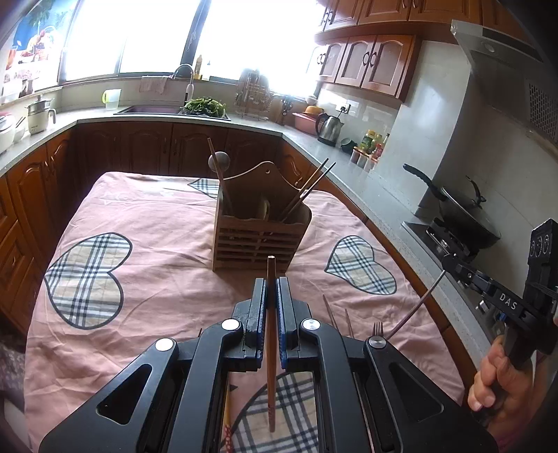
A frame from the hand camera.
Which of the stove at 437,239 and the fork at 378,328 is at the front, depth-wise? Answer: The fork.
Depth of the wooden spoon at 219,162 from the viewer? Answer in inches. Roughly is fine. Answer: 13 in.
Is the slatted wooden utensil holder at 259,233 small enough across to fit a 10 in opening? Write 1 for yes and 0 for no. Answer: 1
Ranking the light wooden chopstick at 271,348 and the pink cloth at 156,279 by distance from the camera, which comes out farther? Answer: The pink cloth.
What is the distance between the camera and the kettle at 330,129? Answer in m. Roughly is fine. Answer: 1.42 m.
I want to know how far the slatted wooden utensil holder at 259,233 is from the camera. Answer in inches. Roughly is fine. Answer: 13 in.
